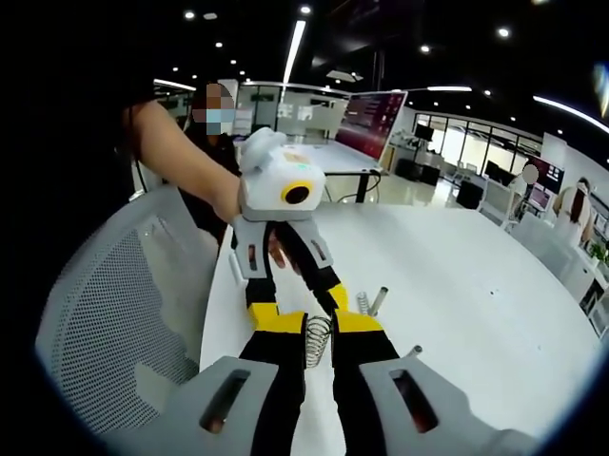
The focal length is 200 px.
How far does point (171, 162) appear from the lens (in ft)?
0.651

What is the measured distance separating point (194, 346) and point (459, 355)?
1.291ft

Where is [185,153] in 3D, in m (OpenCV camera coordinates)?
(-0.159, -0.089, 0.204)

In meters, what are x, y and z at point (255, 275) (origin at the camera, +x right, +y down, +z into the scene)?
(-0.049, 0.043, 0.164)

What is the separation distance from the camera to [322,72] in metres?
4.374

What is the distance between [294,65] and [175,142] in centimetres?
572.6

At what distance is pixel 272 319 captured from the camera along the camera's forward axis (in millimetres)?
97

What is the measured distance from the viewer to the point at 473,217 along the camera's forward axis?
788 millimetres

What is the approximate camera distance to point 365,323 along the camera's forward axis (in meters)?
0.089

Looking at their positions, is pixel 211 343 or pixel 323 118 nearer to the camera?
pixel 211 343

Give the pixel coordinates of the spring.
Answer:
(318, 344)

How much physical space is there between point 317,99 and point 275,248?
598.0cm

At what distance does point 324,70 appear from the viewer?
4291 millimetres

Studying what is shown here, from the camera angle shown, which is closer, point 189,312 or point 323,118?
point 189,312

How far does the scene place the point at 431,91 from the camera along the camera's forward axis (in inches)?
156.48

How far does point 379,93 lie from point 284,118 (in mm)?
5430

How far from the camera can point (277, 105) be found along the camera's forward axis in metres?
5.083

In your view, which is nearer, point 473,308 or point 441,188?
point 473,308
